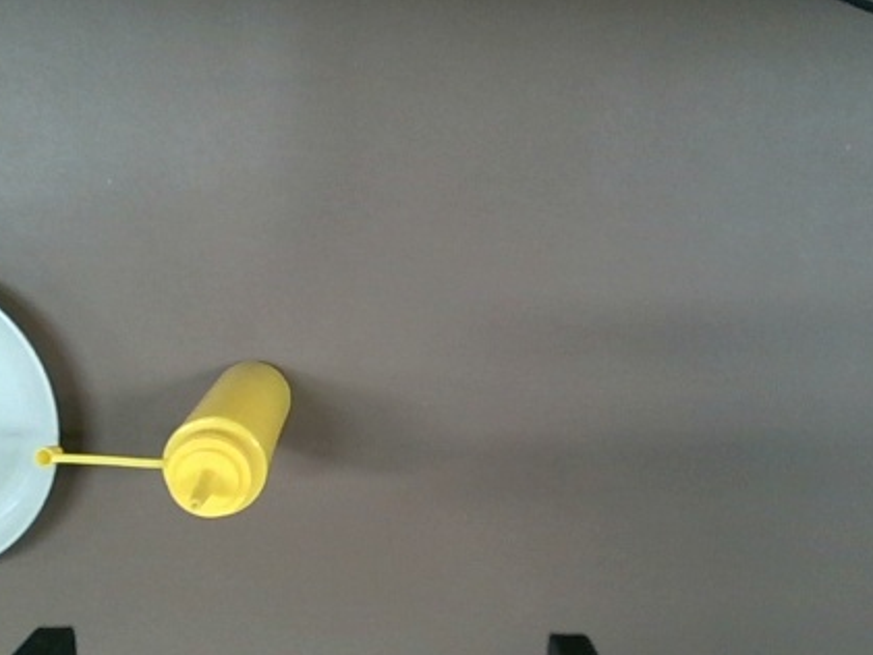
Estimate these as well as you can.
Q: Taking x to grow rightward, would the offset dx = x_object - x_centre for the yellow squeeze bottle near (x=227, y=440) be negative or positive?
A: negative
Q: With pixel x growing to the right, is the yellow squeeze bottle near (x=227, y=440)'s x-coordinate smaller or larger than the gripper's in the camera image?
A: smaller
